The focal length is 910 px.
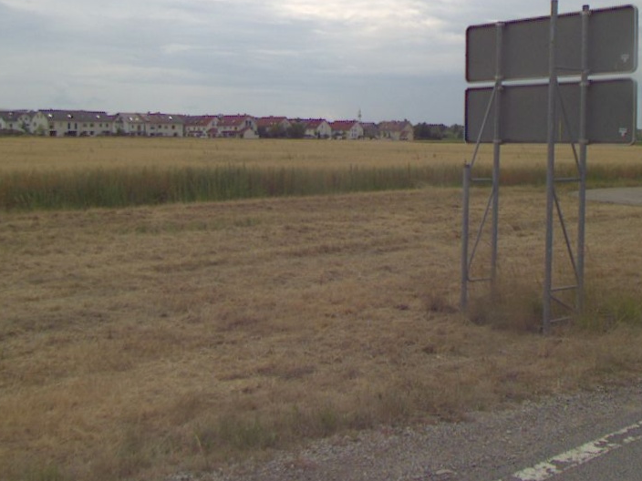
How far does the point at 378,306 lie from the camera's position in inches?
368

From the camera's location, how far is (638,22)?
811cm

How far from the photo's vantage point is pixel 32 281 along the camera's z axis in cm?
1057

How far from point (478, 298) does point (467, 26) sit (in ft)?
9.45

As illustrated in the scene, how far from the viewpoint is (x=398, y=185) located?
30092 mm

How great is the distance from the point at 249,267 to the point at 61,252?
2873mm

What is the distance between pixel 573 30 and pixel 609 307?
2.61 m

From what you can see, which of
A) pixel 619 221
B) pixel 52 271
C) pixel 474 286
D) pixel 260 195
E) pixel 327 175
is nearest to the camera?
pixel 474 286

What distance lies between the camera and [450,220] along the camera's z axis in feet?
61.5

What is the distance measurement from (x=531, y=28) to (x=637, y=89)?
1.42m

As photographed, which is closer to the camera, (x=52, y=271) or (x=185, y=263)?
(x=52, y=271)

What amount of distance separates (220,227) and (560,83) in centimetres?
883

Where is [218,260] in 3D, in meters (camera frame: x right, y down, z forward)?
(-1.42, 0.26, 12.60)

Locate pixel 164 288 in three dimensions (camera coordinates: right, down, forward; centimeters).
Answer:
(-178, 51, 1035)

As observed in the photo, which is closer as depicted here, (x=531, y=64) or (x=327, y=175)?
(x=531, y=64)

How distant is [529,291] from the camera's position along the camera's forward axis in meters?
9.14

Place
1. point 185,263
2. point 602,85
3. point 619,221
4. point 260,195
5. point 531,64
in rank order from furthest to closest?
point 260,195 > point 619,221 > point 185,263 > point 531,64 > point 602,85

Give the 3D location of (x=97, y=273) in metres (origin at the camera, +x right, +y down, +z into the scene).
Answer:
(-2.66, 0.37, 10.82)

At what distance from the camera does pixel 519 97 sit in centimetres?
926

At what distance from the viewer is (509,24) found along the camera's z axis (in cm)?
926

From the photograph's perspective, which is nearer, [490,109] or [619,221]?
[490,109]

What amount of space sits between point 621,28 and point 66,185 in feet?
52.6

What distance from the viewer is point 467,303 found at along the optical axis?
898 cm
